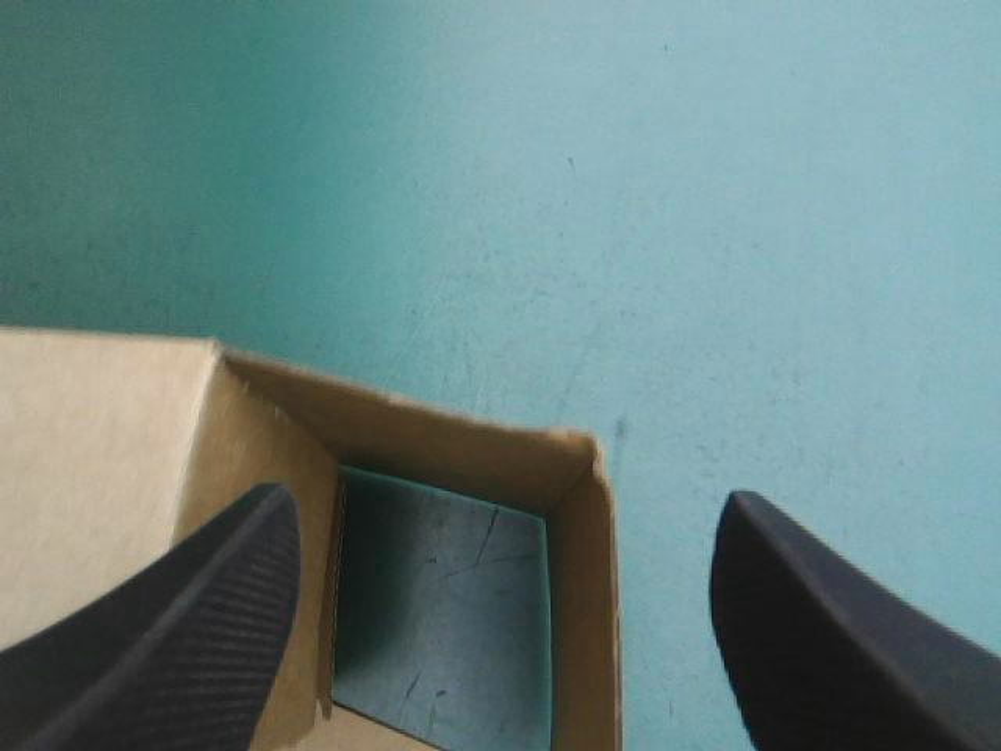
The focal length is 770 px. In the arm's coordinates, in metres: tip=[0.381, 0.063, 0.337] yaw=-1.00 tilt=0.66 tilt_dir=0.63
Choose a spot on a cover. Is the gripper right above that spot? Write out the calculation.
Cover: at (446, 612)
Spot straight below the gripper: (517, 563)
Gap right in the picture ~ -0.032 m
Gap up in the picture ~ -0.022 m
Picture right, in the arm's axes = (cos(yaw), sin(yaw)) = (cos(-1.00), sin(-1.00)) = (0.540, -0.841)
Picture up, in the arm's axes = (-sin(yaw), cos(yaw)) = (0.841, 0.540)
Move = gap right * picture right + gap up * picture up = -0.032 * (0.540, -0.841) + (-0.022) * (0.841, 0.540) = (-0.036, 0.015) m
Goal = tip + move = (0.381, 0.063) + (-0.036, 0.015) = (0.345, 0.078) m
Length of the move = sqrt((-0.036)**2 + 0.015**2) = 0.039 m
Lined up (within 0.02 m)? 0.039 >= 0.02, so no
